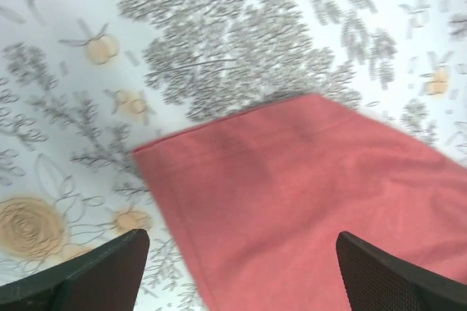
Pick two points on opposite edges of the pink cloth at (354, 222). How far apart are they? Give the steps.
Physical size: about 20.4 cm
Edges: (203, 296), (464, 169)
Size in pixels = sqrt((464 - 203)^2 + (296 - 169)^2) = 290 px
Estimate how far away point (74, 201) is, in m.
0.177
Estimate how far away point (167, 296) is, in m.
0.214
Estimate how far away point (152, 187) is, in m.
0.183
